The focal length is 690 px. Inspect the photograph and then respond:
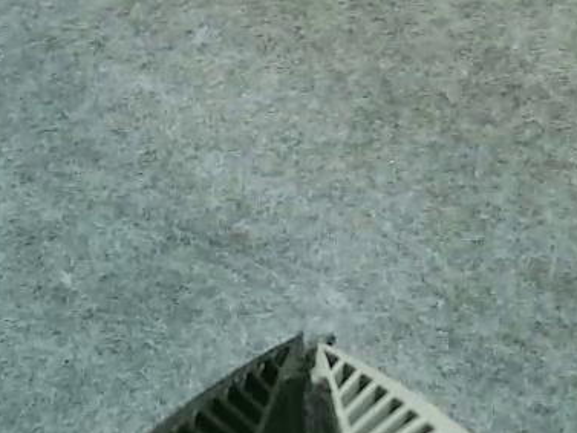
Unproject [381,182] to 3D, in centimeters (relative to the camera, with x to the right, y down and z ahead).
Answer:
(3.3, -1.2, 24.0)

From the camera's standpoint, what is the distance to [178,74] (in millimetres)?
268

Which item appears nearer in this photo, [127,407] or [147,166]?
[127,407]

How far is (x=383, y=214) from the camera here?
0.23m

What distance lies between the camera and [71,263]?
0.23 metres

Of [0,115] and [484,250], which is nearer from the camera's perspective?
[484,250]

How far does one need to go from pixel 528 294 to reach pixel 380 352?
5.2 cm

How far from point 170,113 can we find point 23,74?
6.0 centimetres

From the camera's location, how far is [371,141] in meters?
0.25

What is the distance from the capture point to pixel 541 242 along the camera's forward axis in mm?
226

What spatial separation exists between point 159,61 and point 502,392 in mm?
173

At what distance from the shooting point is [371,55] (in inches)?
10.53

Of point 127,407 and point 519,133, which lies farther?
point 519,133

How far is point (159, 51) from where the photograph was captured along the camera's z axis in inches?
10.78

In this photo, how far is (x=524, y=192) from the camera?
236 mm

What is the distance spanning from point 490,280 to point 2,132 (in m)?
0.18

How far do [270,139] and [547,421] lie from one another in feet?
0.43

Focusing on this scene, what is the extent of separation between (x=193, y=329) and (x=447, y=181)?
0.329 ft

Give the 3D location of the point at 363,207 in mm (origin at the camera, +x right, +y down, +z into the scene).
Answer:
(26, -3, 236)

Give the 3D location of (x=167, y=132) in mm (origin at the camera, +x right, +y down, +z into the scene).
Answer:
(-44, -30, 255)

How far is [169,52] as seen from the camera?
274 millimetres
